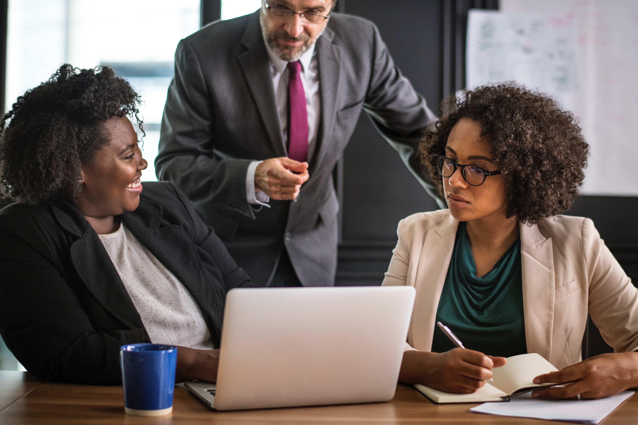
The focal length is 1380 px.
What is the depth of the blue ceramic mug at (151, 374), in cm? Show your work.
Opposite edges: (148, 342), (148, 415)
Real span ≈ 11.6 cm
Apparent span = 415 − 342 = 73 px
Depth = focal length × real span ÷ apparent span = 1380 × 11.6 ÷ 73 = 219.3 cm
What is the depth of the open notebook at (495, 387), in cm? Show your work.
Opposite edges: (431, 400), (553, 365)
Real span ≈ 21.8 cm
Apparent span = √((553 − 431)² + (400 − 365)²) = 127 px
Depth = focal length × real span ÷ apparent span = 1380 × 21.8 ÷ 127 = 236.9 cm
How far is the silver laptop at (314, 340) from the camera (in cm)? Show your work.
Opposite edges: (185, 383), (397, 378)
Real span ≈ 33.9 cm
Apparent span = √((397 − 185)² + (383 − 378)²) = 212 px
Depth = focal length × real span ÷ apparent span = 1380 × 33.9 ÷ 212 = 220.7 cm
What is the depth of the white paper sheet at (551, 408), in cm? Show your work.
Opposite edges: (470, 408), (616, 406)
Real span ≈ 24.2 cm
Apparent span = √((616 − 470)² + (408 − 406)²) = 146 px
Depth = focal length × real span ÷ apparent span = 1380 × 24.2 ÷ 146 = 228.7 cm
